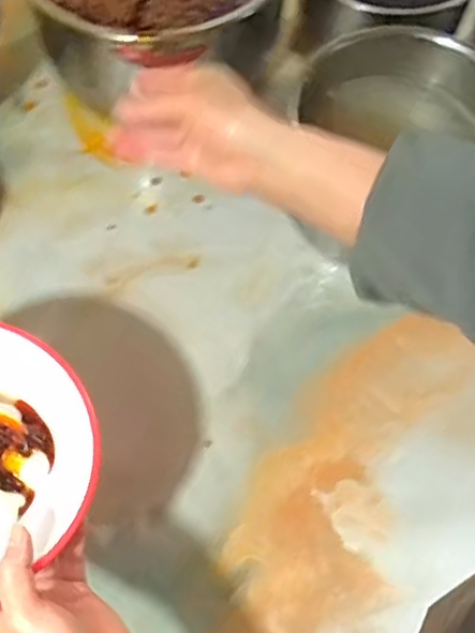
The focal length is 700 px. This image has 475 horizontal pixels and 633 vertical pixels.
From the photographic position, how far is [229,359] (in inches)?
27.58

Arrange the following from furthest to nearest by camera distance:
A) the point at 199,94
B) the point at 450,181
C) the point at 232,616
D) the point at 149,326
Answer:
the point at 149,326 > the point at 232,616 > the point at 199,94 > the point at 450,181

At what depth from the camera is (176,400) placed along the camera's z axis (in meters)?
0.65

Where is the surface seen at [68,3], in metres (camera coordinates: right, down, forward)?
(-0.178, -0.323, 0.747)

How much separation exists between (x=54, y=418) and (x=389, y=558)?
0.32 m

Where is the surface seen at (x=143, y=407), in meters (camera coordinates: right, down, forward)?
(-0.088, 0.086, 0.643)

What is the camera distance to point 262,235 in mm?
726

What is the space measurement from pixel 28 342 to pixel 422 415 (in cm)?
36.8

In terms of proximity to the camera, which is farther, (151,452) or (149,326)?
(149,326)

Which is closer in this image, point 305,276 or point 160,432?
point 160,432

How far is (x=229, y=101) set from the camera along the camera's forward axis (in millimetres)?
486

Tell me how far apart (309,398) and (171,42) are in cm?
35.3

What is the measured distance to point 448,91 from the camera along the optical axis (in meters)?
0.72

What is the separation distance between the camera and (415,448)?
2.113ft

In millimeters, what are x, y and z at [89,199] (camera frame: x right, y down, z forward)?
(-158, -122, 743)

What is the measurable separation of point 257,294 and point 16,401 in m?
0.30

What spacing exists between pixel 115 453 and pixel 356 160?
0.33 metres

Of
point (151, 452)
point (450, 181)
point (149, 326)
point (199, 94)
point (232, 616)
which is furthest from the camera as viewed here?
point (149, 326)

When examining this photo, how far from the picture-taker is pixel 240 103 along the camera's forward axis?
0.48 m

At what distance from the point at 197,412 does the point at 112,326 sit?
0.12 metres

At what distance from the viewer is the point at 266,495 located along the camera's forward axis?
2.023 ft

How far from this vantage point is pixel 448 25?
76.0cm

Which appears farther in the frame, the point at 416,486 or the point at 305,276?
the point at 305,276
